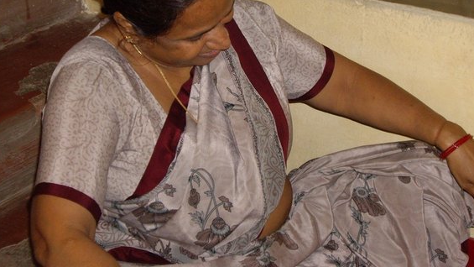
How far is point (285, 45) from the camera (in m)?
1.550
